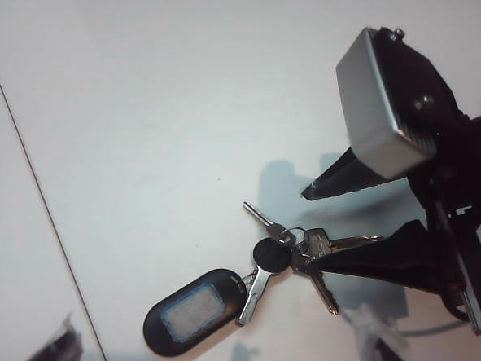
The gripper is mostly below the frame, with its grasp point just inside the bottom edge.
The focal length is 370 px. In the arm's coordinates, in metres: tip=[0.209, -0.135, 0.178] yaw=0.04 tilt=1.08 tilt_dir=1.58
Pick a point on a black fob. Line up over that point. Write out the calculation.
Black fob: at (194, 312)
Going straight down, the gripper lands: below the picture
Error right in the picture ≈ -0.019 m
Error up in the picture ≈ 0.044 m
Picture right, in the arm's axes = (cos(yaw), sin(yaw)) = (cos(0.04), sin(0.04)) = (0.999, 0.040)
Picture up, in the arm's axes = (-sin(yaw), cos(yaw)) = (-0.040, 0.999)
Move = error right × picture right + error up × picture up = -0.019 × (0.999, 0.040) + 0.044 × (-0.040, 0.999) = (-0.021, 0.043) m
New position = tip + move = (0.209, -0.135) + (-0.021, 0.043) = (0.188, -0.092) m
Distance to move = √((-0.021)² + 0.043²) = 0.048 m
Already lined up (within 0.02 m)? 0.048 ≥ 0.02, so no
